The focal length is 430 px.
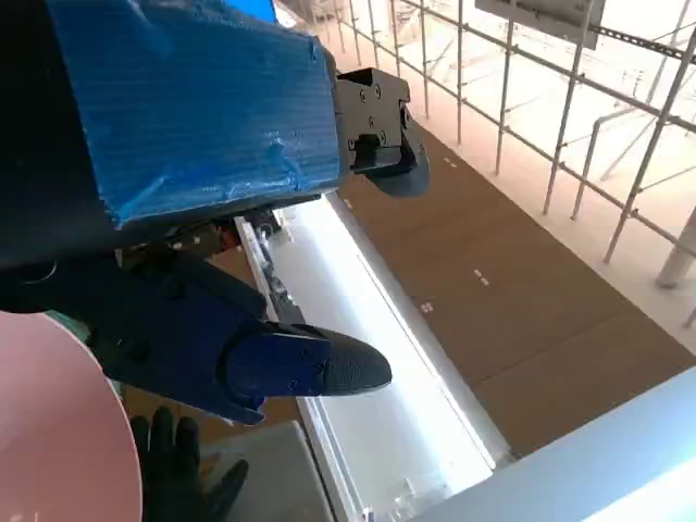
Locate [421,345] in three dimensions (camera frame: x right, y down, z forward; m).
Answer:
(0.409, 0.446, 2.335)

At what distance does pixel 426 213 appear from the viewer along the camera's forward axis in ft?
9.457

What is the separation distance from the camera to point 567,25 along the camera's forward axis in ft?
8.127

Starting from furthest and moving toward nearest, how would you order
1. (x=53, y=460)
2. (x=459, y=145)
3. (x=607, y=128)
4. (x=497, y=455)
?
(x=459, y=145), (x=607, y=128), (x=497, y=455), (x=53, y=460)

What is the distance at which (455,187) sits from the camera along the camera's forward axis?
2987mm

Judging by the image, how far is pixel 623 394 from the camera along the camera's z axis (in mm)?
1879

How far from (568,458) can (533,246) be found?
1.759 meters

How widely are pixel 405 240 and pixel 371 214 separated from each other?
0.363 m

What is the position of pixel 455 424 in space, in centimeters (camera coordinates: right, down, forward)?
(53.2, 78.9, 208.3)

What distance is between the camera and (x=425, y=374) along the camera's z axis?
2.285m

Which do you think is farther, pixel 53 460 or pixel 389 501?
pixel 389 501

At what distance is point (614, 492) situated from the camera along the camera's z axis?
34.49 inches

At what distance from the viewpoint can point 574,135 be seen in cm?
282.8

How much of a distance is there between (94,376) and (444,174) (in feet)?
9.897

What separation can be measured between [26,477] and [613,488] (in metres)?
1.028

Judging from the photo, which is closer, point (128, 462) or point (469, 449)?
point (128, 462)

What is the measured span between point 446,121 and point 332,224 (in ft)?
4.873

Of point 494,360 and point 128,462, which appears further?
point 494,360

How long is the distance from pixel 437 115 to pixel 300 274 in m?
2.006

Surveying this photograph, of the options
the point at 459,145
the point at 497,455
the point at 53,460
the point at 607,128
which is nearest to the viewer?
the point at 53,460

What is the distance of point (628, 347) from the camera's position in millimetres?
2004

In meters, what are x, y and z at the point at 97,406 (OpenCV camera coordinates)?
(-0.187, 0.107, 0.317)

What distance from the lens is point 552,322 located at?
2173 mm
